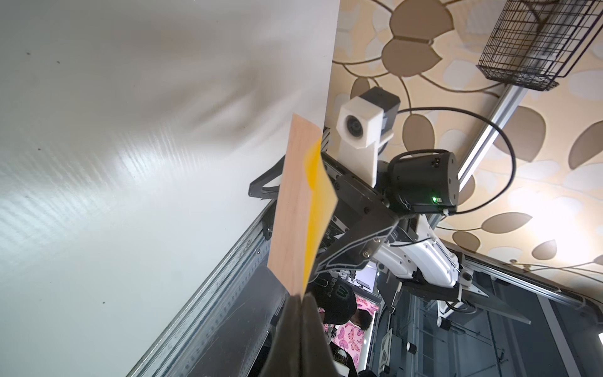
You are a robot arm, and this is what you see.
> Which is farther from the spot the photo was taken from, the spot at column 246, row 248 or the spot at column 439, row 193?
the spot at column 246, row 248
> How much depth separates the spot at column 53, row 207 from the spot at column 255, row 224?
approx. 26.8 cm
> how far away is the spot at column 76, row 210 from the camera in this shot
approx. 14.4 cm
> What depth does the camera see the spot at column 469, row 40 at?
approx. 45.2 cm
